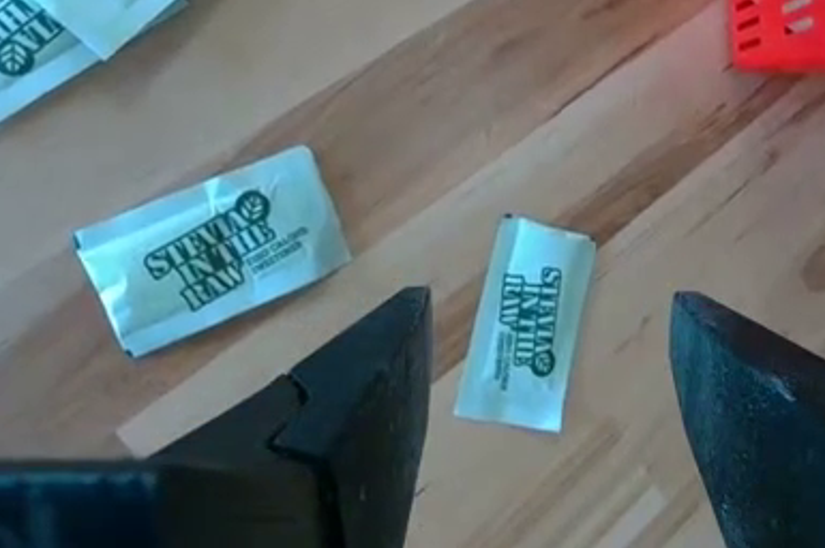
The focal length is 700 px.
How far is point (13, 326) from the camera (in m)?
0.166
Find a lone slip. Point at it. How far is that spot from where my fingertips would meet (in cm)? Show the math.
Where the fingertips would meet: at (562, 328), depth ~ 11.0 cm
Lone slip: at (528, 324), depth ~ 21.8 cm
Ahead = object depth - fingertip depth = 21.8 - 11.0 = 10.8 cm
Right of the fingertips ~ -0.1 cm
Down from the fingertips ~ 1.8 cm
Distance = sqrt(ahead**2 + right**2 + down**2) = sqrt(10.8**2 + (-0.1)**2 + 1.8**2) = 10.9 cm
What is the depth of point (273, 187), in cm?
18.8
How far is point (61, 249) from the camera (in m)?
0.170
